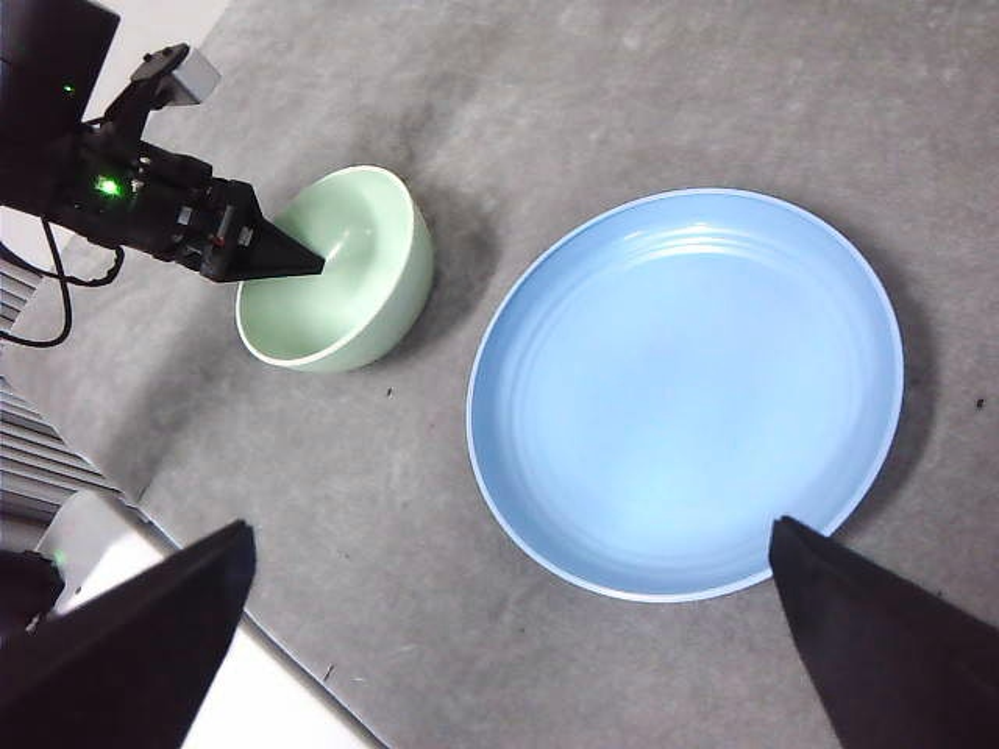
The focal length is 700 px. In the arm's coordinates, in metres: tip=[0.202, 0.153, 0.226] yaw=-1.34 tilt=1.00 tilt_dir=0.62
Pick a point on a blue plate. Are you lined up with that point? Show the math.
Blue plate: at (684, 386)
Where the gripper would land if lowered vertically: (776, 676)
Gap right in the picture ≈ -0.017 m
Gap up in the picture ≈ 0.126 m
Picture right, in the arm's axes = (cos(yaw), sin(yaw)) = (cos(-1.34), sin(-1.34)) = (0.229, -0.973)
Picture up, in the arm's axes = (-sin(yaw), cos(yaw)) = (0.973, 0.229)
Move = gap right × picture right + gap up × picture up = -0.017 × (0.229, -0.973) + 0.126 × (0.973, 0.229) = (0.119, 0.045) m
New position = tip + move = (0.202, 0.153) + (0.119, 0.045) = (0.321, 0.198) m
Distance to move = √(0.119² + 0.045²) = 0.127 m
Lined up (within 0.02 m)? 0.127 ≥ 0.02, so no
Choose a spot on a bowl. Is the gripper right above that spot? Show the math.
Bowl: at (334, 320)
Where the gripper would land if lowered vertically: (776, 676)
Gap right in the picture ≈ -0.235 m
Gap up in the picture ≈ 0.224 m
Picture right, in the arm's axes = (cos(yaw), sin(yaw)) = (cos(-1.34), sin(-1.34)) = (0.229, -0.973)
Picture up, in the arm's axes = (-sin(yaw), cos(yaw)) = (0.973, 0.229)
Move = gap right × picture right + gap up × picture up = -0.235 × (0.229, -0.973) + 0.224 × (0.973, 0.229) = (0.164, 0.280) m
New position = tip + move = (0.202, 0.153) + (0.164, 0.280) = (0.366, 0.433) m
Distance to move = √(0.164² + 0.280²) = 0.324 m
Lined up (within 0.02 m)? 0.324 ≥ 0.02, so no
